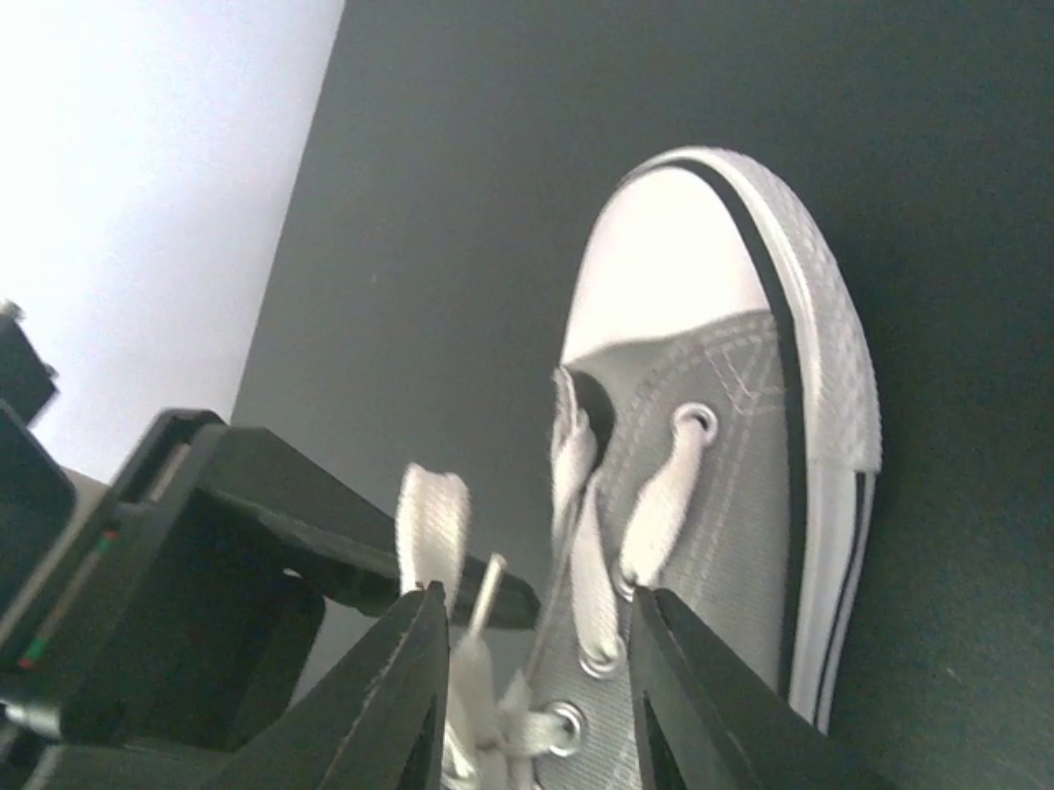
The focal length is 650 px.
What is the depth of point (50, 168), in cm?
57.6
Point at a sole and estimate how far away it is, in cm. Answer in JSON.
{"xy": [814, 311], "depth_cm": 12.3}
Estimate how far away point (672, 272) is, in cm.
14.8
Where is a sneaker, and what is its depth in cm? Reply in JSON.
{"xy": [718, 443], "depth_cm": 12.6}
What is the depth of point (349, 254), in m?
0.46
